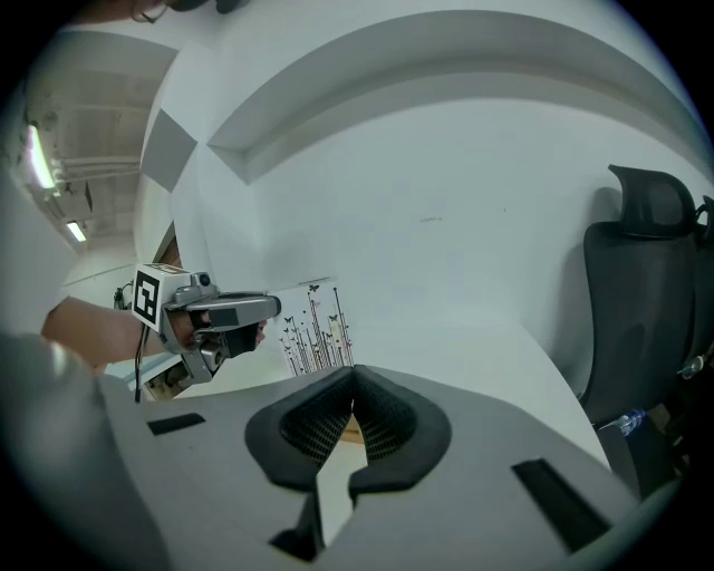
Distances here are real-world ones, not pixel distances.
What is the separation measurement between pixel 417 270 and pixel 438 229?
10.9 cm

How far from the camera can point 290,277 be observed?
546 mm

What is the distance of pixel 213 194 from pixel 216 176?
7.0 centimetres

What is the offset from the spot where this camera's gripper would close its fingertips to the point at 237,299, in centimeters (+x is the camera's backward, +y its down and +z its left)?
(-5.6, -3.5, 12.4)

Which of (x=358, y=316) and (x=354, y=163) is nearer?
(x=354, y=163)

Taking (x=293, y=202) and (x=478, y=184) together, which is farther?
(x=293, y=202)

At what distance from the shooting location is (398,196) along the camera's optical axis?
1.192 feet

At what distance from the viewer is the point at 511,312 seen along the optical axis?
1.078 feet

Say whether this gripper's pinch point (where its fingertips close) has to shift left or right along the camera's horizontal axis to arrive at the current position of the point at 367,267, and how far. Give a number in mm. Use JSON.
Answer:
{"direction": "right", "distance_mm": 37}

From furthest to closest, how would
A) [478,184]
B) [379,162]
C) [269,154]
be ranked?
[269,154] → [379,162] → [478,184]

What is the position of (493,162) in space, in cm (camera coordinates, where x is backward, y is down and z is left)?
(-26.1, -26.6, -30.1)

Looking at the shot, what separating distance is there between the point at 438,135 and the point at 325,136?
0.295 m

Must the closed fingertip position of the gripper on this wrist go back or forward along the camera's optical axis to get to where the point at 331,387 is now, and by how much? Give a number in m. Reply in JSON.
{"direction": "back", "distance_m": 0.025}

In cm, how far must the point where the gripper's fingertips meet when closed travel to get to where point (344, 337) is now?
8.9

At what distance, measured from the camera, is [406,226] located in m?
0.377

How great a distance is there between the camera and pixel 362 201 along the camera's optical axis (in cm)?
39.7

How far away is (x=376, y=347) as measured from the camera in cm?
49.5

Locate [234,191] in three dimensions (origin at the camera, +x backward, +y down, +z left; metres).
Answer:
(-0.471, -0.321, 0.424)

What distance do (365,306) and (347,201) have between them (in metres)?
0.288

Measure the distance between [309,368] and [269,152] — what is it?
64.8cm

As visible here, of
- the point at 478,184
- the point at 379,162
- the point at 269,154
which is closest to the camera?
the point at 478,184

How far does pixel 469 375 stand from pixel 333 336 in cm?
46.4

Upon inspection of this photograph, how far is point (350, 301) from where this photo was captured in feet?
1.596

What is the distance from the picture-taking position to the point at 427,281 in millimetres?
392

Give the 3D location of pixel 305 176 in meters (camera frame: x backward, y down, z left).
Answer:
(-0.430, -0.308, 0.148)

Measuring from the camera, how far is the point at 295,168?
1.424 feet

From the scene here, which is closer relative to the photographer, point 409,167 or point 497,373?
point 409,167
